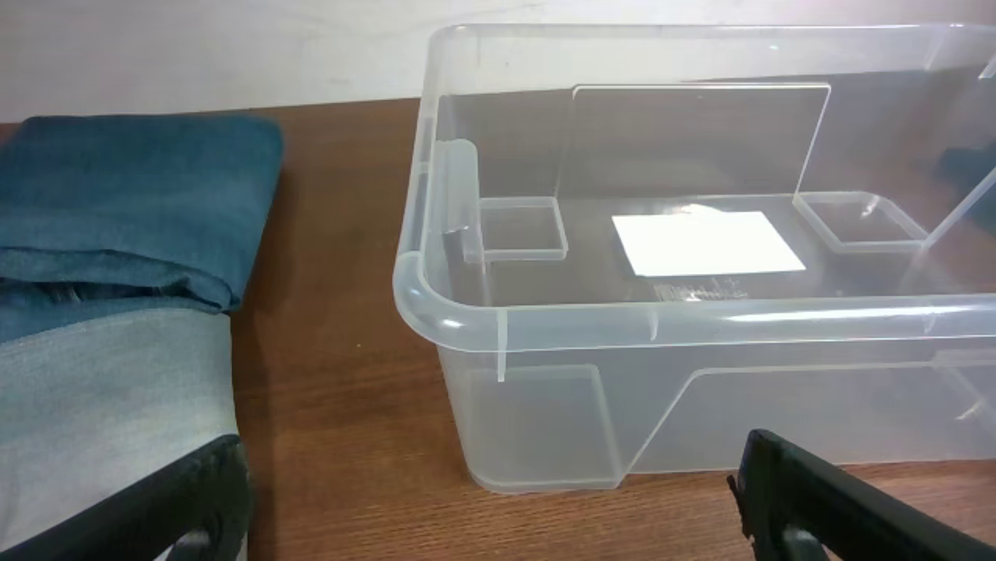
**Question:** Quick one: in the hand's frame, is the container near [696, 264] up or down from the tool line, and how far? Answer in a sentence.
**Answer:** Go 3 inches down.

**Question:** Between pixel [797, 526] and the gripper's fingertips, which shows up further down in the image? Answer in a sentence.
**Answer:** Pixel [797, 526] is further down in the image.

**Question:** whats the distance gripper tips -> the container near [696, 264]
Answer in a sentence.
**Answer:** The container is 12 inches away.

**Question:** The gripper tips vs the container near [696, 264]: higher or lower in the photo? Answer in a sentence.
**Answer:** The gripper tips are lower in the photo.

